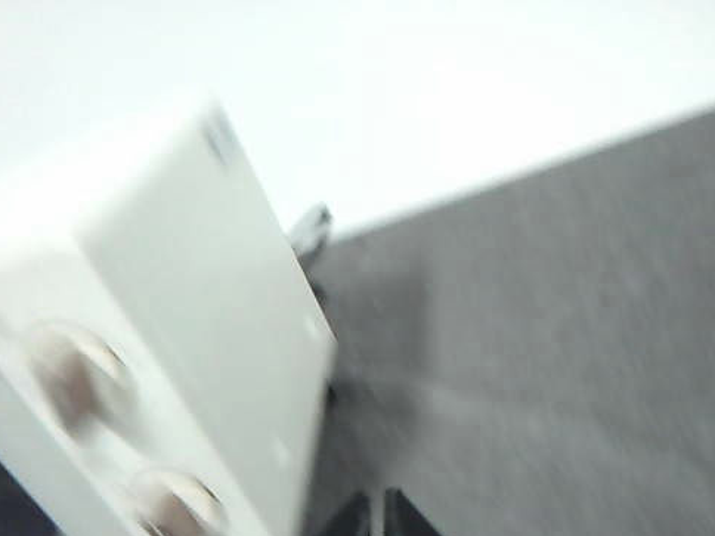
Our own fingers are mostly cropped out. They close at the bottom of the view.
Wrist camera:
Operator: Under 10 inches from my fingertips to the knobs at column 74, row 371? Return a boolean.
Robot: true
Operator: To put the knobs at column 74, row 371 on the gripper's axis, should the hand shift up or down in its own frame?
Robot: down
